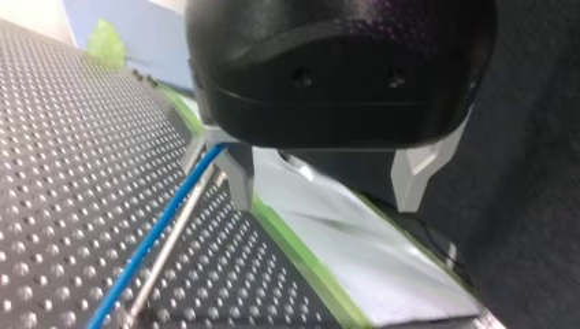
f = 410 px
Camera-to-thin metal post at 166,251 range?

approx. 0.248 m

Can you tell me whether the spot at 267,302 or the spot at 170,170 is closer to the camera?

the spot at 267,302

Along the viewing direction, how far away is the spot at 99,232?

approx. 0.318 m

